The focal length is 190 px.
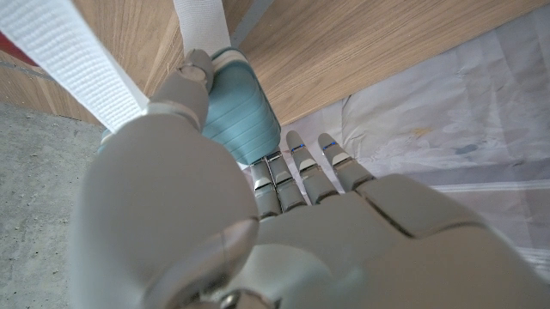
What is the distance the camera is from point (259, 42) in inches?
11.84

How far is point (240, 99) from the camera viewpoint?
0.396 ft

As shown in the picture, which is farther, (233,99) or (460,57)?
(460,57)

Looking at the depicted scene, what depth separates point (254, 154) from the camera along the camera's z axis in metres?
0.154

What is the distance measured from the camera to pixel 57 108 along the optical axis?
1.696 feet

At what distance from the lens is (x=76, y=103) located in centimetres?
49.0

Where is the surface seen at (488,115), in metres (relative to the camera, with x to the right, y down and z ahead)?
(0.287, -0.053, 0.252)

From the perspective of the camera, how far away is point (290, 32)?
28.3 centimetres

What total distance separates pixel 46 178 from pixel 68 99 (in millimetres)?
217

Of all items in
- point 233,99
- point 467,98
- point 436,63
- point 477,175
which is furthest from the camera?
point 436,63

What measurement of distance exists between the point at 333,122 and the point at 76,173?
28.92 inches

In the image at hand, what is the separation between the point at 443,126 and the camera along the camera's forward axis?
11.28 inches

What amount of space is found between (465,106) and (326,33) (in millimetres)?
220

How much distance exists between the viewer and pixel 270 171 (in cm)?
15.6

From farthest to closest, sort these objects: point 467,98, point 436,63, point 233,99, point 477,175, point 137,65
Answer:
point 137,65 > point 436,63 > point 467,98 > point 477,175 > point 233,99

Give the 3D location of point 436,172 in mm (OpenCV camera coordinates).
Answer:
(241, 17, 280)

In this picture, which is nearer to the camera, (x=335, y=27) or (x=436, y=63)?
(x=335, y=27)

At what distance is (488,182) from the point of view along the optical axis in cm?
23.7

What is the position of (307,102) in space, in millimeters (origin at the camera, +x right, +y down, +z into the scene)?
(86, -125, 456)

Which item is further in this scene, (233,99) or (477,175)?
(477,175)

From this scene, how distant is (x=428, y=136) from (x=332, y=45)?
0.651ft

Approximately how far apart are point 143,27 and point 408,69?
443 mm

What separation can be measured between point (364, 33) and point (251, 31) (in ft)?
0.550
